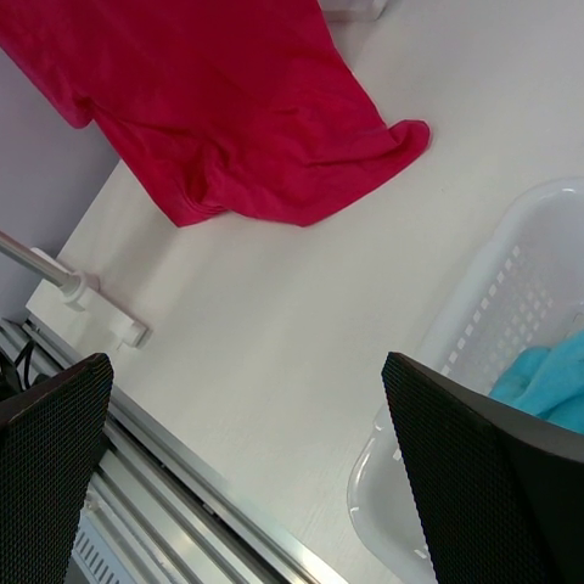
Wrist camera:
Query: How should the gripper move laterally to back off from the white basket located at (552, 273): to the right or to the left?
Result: left
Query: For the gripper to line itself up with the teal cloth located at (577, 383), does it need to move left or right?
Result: right
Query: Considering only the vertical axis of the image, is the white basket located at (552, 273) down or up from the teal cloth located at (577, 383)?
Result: up
